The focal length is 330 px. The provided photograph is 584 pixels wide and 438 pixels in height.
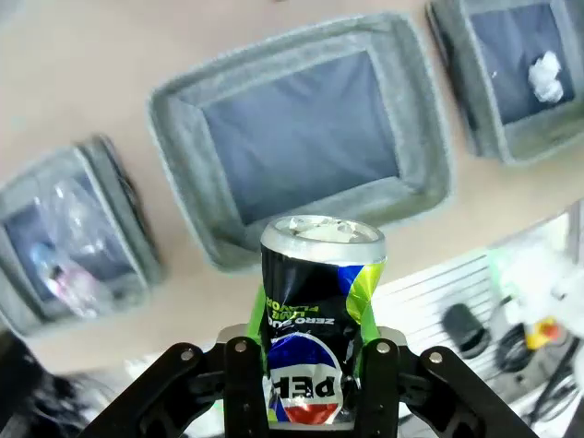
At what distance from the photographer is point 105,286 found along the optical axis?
1.271 feet

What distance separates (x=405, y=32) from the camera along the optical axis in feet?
0.99

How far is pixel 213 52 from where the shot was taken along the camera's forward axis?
356mm

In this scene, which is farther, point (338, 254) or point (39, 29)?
point (39, 29)

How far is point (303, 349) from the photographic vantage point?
0.12 metres

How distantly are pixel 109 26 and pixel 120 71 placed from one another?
0.07m

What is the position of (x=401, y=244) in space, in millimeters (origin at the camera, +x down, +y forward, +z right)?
(35, 442, 150)

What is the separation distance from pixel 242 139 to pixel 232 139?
0.039 ft

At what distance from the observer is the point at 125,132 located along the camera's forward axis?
1.241 feet

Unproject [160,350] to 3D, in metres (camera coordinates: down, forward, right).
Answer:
(0.209, 0.477, -0.209)

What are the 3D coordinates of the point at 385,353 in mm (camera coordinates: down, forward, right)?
(47, 108, 33)

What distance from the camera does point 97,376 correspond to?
1564mm

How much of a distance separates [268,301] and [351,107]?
312 mm

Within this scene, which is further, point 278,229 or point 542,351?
point 542,351

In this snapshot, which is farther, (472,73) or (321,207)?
(321,207)

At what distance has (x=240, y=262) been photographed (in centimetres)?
37.8

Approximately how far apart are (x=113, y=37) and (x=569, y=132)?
2.119ft

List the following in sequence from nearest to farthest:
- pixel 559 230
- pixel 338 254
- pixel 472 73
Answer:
1. pixel 338 254
2. pixel 472 73
3. pixel 559 230

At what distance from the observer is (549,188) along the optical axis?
0.43m

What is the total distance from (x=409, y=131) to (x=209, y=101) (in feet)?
0.79

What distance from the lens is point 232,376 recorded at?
0.320 ft

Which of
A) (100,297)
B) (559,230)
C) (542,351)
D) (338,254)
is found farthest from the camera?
(542,351)

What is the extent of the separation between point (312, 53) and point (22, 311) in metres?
0.56
